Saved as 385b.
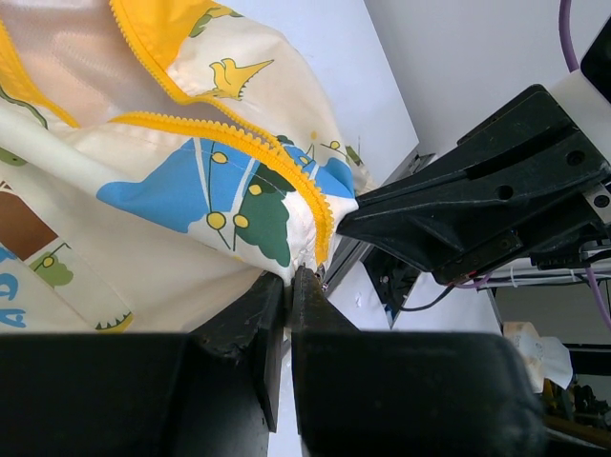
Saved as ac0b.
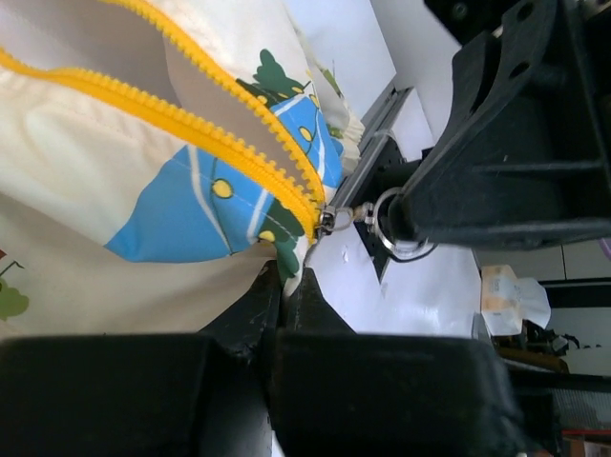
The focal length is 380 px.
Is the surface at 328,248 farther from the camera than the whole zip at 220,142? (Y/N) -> Y
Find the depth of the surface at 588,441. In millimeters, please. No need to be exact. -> 3121 mm
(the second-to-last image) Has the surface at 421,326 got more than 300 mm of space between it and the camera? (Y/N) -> Y
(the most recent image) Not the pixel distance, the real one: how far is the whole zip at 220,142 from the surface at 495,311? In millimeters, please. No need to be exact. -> 870 mm
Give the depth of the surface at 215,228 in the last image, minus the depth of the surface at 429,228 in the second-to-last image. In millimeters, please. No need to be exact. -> -71 mm
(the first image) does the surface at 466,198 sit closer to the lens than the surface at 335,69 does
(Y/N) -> Y
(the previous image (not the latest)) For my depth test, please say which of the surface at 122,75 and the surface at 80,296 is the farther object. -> The surface at 122,75
